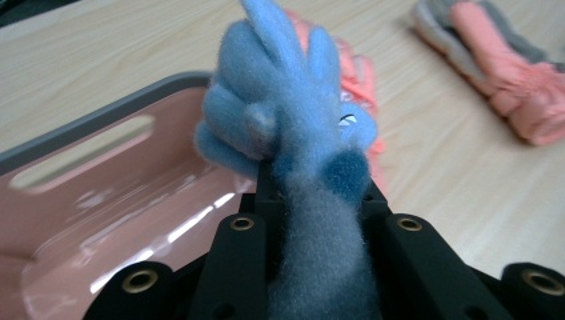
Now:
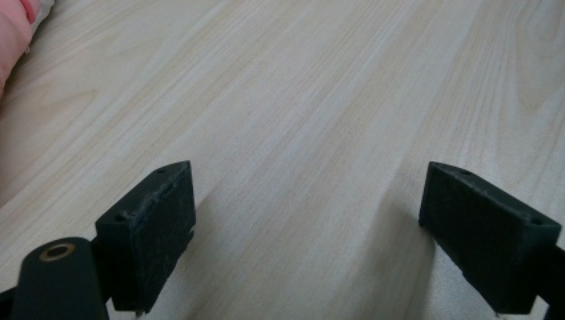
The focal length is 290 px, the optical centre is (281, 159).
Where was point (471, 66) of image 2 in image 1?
out of view
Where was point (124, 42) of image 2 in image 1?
[402, 139]
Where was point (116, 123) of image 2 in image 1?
[407, 187]
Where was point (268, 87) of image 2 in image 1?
[475, 189]
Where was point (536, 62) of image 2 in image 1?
out of view
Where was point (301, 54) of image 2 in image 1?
[491, 174]
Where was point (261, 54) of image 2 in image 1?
[471, 168]
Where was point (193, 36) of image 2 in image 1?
[436, 146]
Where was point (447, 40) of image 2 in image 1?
out of view
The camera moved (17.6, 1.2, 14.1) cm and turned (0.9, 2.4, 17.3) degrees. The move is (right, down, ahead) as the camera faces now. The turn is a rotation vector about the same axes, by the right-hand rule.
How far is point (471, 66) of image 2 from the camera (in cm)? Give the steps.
Same point in image 1: out of view, so can't triangulate
Estimated depth: about 13.9 cm
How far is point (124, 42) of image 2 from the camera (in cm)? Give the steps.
Same point in image 1: (402, 139)
Lens distortion: small
Corrected for the turn = (402, 139) rotated by (-0.9, -2.4, -17.3) degrees = (377, 111)
Disparity in x = 377 - 124 = 253 px
Pixels from centre = 377 - 281 = 96 px
Depth = (focal length * move right - pixels from centre * move ahead) / disparity = (290 * 17.6 - 96 * 14.1) / 253 = (5104 - 1353.6) / 253 = 3750.4 / 253 = 14.8 cm
